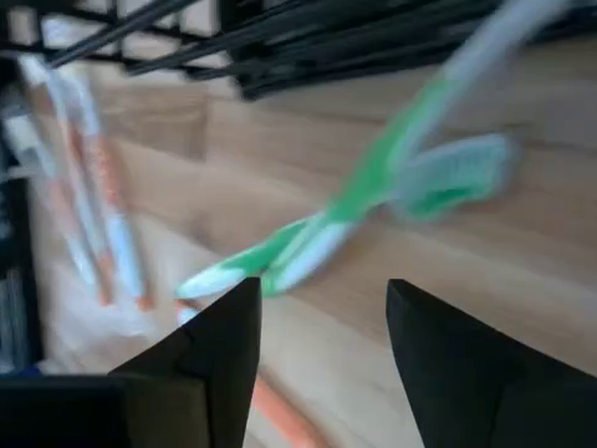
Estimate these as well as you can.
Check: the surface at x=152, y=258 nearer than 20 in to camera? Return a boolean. true
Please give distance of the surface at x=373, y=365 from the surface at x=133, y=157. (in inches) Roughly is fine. 7
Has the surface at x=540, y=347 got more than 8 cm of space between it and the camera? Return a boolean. true
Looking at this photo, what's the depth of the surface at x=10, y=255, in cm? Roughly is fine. 40
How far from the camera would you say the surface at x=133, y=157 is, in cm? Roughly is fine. 24
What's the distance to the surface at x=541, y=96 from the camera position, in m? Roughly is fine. 0.10
